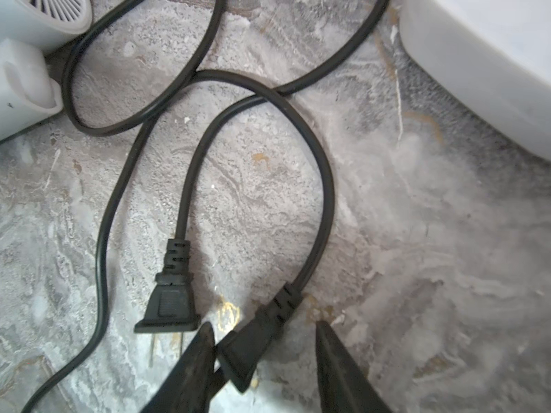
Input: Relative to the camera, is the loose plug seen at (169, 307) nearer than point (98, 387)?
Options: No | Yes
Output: Yes
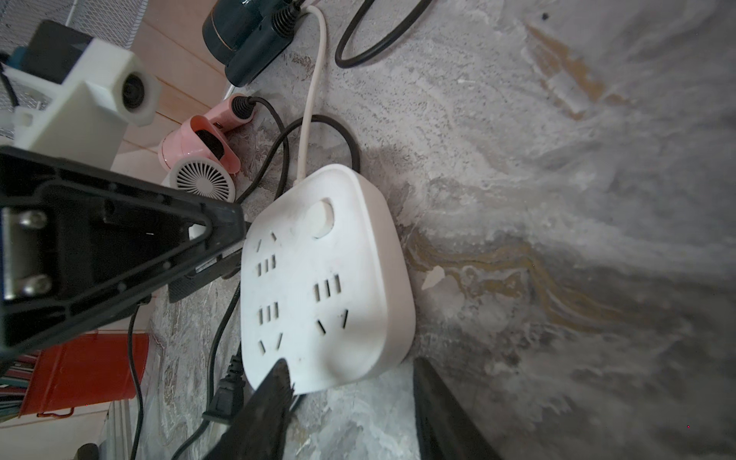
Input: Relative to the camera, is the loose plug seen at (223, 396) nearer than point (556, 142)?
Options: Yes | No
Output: No
